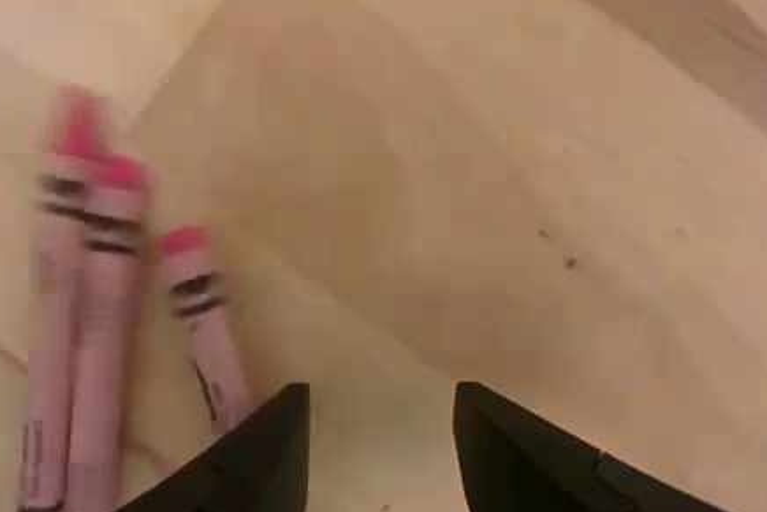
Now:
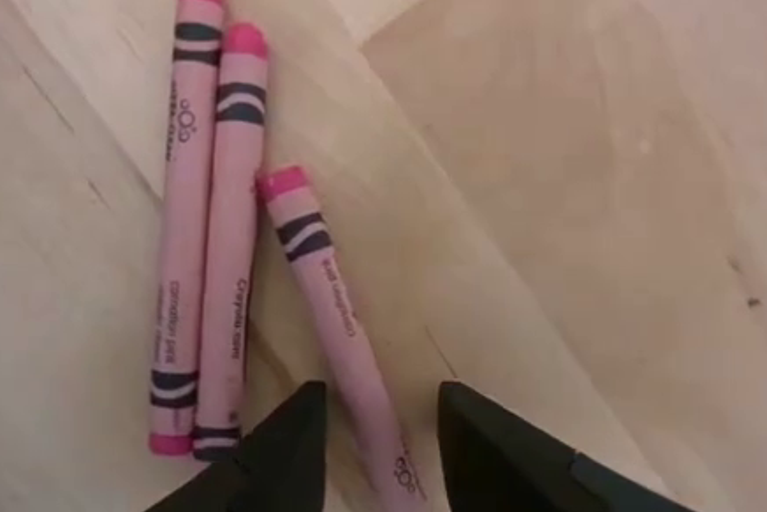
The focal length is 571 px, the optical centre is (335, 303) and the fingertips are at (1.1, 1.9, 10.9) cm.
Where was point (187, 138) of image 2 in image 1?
[50, 292]
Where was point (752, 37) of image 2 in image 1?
[500, 25]
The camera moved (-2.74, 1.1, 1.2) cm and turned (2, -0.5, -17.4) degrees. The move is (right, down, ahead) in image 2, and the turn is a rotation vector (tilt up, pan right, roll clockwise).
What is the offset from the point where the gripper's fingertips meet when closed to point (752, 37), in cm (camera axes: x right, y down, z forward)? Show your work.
In image 1: (500, 25)
Lens distortion: small
Without the rotation = (500, 25) rotated by (-2, 0.5, 17.4) degrees = (575, 110)
Parallax in x = 575 − 752 = -177 px
Pixels from centre = 575 − 335 = 240 px
Depth = (focal length × move right − pixels from centre × move ahead) / parallax = (571 × (-2.74) − 240 × 1.2) / (-177) = (-1564.54 − 288) / (-177) = -1852.54 / (-177) = 10.5 cm
Right of the camera ≈ 7.8 cm
Down from the camera ≈ -5.0 cm
From the fingertips = (right, down, depth) − fingertips = (7.8, -5.0, 10.5) − (1.1, 1.9, 10.9) = (6.7, -6.9, -0.4) cm
Would the fingertips close on that exact spot? no
